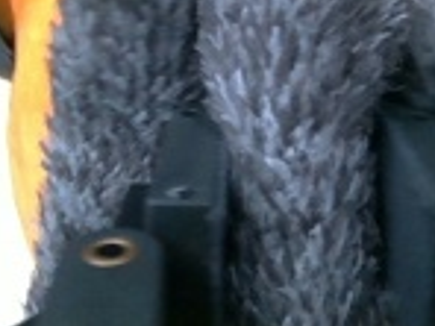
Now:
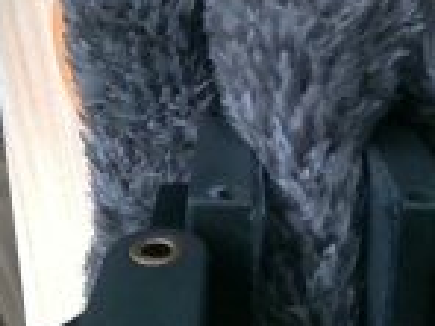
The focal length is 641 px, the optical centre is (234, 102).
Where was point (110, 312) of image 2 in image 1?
on the gripper
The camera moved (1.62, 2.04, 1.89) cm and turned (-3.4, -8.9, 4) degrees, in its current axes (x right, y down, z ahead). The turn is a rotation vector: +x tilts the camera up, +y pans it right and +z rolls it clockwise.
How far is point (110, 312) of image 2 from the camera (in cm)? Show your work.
Same point in image 1: it moves with the camera, so can't triangulate
Estimated depth ≈ 5.7 cm
